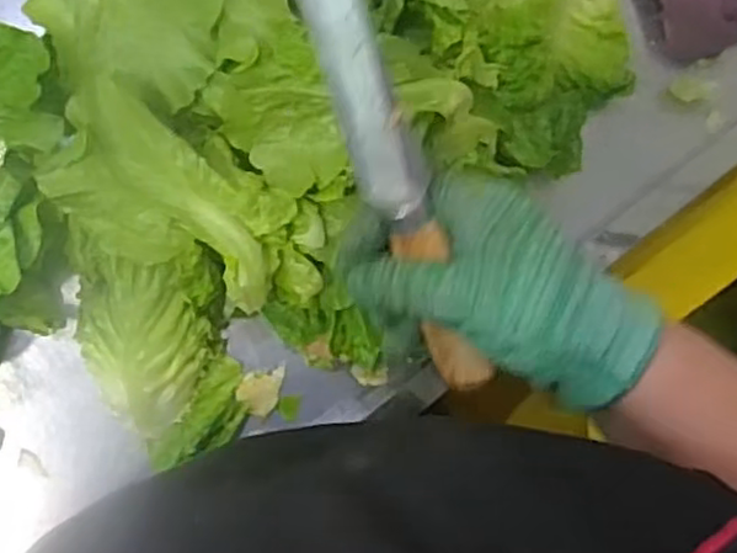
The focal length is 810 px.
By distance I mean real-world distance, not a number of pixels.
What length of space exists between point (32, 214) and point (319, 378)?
0.597ft

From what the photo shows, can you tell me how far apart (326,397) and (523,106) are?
197 millimetres

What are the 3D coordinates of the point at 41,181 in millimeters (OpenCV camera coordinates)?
(-159, -46, 375)

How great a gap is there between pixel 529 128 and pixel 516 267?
6.93 inches

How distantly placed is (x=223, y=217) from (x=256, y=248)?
0.023 m

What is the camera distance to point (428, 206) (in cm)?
33.5

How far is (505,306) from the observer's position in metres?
0.319

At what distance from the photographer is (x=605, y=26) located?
0.502m

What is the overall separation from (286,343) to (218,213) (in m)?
0.096

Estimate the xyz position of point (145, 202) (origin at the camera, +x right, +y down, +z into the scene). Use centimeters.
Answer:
(-10.9, -3.6, 38.3)

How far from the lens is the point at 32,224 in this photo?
0.390 m

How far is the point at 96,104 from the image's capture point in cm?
39.0

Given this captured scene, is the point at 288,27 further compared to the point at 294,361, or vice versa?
the point at 294,361

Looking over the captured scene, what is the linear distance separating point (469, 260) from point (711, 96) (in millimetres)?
283

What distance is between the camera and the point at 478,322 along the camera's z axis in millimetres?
320

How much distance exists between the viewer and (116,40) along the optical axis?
407 millimetres

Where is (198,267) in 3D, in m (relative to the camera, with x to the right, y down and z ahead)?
(-0.087, -0.004, 0.397)

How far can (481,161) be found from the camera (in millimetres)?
443

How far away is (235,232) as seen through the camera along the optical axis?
39.4 cm
